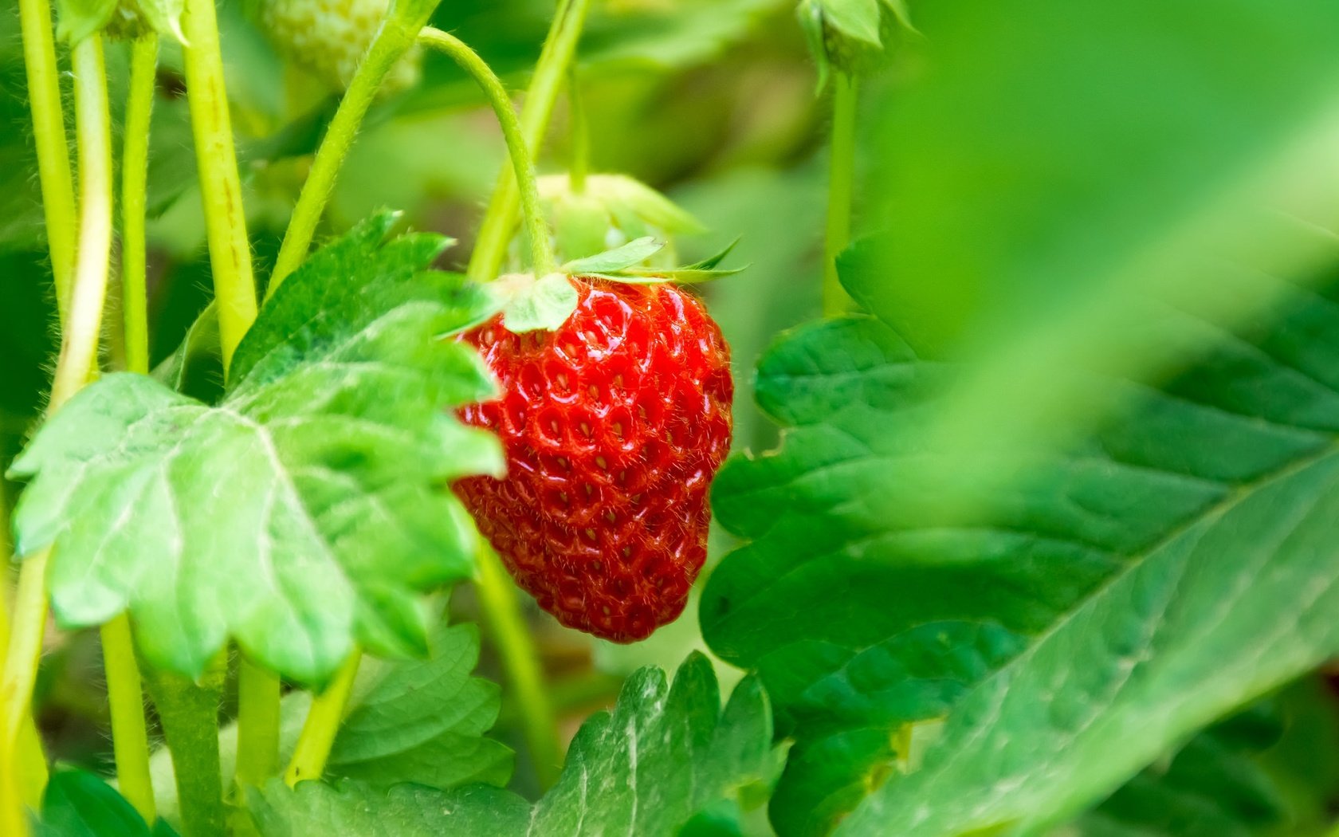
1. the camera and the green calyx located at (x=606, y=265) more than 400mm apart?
no
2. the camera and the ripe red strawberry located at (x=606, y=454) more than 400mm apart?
no
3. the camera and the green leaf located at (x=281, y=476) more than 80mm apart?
yes
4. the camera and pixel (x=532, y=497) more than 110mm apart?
yes
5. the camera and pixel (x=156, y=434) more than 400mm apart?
no
